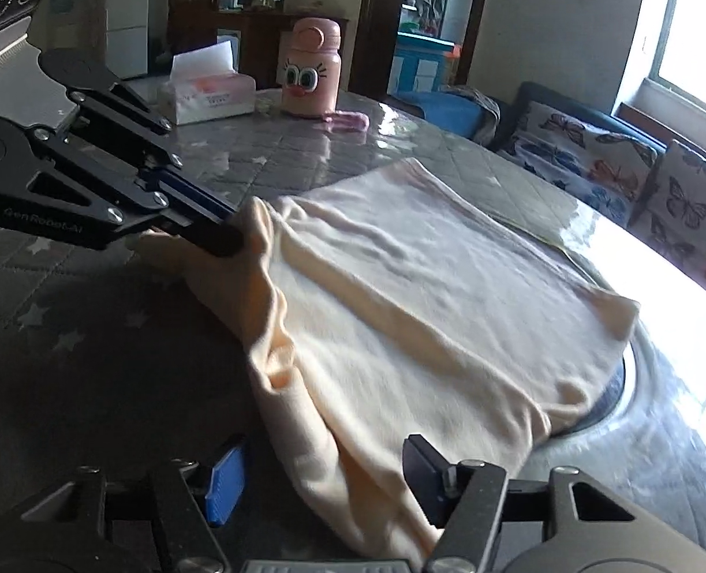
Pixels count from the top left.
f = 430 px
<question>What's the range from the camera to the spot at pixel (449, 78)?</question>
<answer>358.0 cm.</answer>
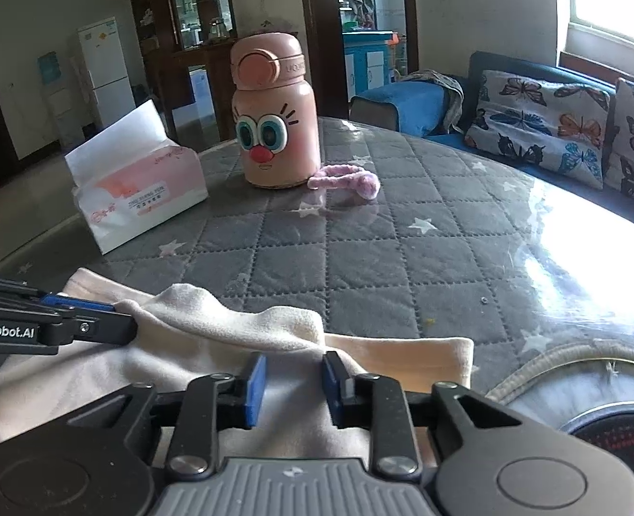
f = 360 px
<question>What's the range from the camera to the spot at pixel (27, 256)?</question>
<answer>30.6 cm.</answer>
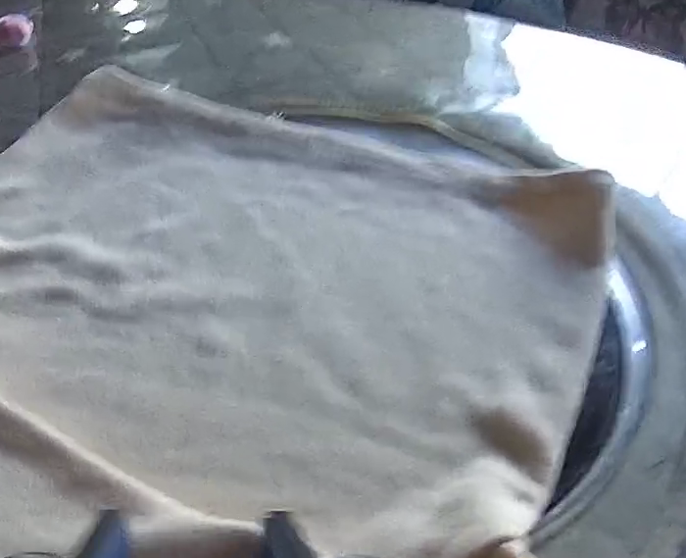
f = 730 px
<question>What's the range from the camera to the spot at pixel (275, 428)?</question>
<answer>22.1 cm.</answer>
